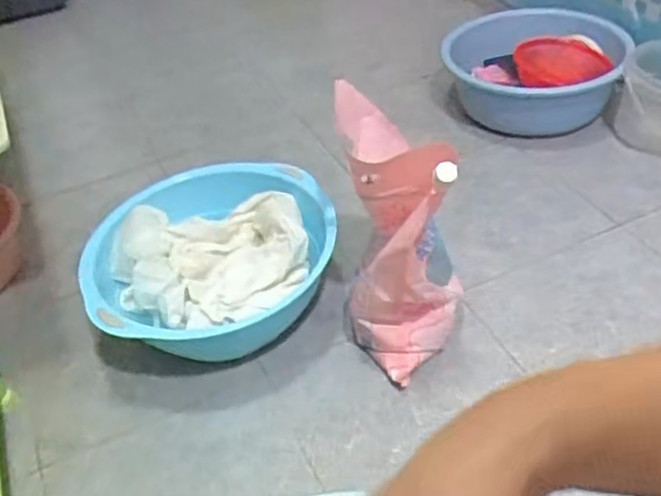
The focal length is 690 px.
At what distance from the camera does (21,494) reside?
32.99 inches

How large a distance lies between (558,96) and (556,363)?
53.4 centimetres

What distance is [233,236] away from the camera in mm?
1053

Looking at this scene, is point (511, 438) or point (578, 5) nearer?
point (511, 438)

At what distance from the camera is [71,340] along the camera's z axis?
1.04 meters

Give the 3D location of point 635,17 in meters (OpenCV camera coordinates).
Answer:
(0.552, -0.418, 1.253)

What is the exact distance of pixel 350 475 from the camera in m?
0.83

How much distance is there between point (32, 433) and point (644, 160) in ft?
3.48

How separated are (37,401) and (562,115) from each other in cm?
99.7

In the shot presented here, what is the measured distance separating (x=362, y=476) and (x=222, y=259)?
373 mm

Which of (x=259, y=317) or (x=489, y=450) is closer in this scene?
(x=489, y=450)

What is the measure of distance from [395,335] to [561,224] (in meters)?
0.40

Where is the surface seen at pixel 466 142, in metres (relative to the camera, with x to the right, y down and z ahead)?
(0.271, -0.210, 1.381)

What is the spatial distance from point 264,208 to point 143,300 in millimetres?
226

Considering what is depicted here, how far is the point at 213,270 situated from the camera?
3.275ft

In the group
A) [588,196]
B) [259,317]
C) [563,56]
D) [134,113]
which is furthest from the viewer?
[134,113]

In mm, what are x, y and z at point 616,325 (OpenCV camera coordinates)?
(384, 104, 928)

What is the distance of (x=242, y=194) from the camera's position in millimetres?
1089

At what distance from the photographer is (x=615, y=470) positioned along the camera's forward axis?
25.0cm

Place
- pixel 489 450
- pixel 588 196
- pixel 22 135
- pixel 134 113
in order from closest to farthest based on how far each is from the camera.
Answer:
pixel 489 450, pixel 588 196, pixel 22 135, pixel 134 113

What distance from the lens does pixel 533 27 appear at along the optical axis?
1.45 meters

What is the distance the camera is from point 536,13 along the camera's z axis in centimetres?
143.3
